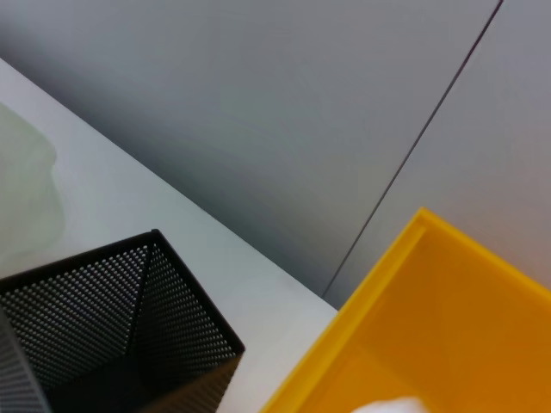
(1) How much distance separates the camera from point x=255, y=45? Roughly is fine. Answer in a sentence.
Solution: The scene depth at point x=255, y=45 is 37 centimetres.
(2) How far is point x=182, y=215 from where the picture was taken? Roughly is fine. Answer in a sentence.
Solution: The photo places point x=182, y=215 at a depth of 41 centimetres.
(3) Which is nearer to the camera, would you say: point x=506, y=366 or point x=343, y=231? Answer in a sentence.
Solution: Between point x=506, y=366 and point x=343, y=231, the one closer to the camera is point x=506, y=366.
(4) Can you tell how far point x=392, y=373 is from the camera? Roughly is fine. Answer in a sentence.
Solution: Looking through the camera, point x=392, y=373 is about 35 centimetres away.
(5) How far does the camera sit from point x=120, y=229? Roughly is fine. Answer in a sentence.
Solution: From where the picture was taken, point x=120, y=229 is about 38 centimetres away.
